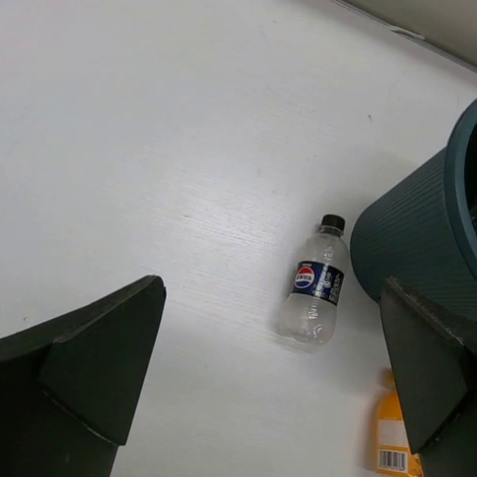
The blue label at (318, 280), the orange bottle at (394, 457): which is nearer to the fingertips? The blue label.
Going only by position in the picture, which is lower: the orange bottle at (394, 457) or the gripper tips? The orange bottle at (394, 457).
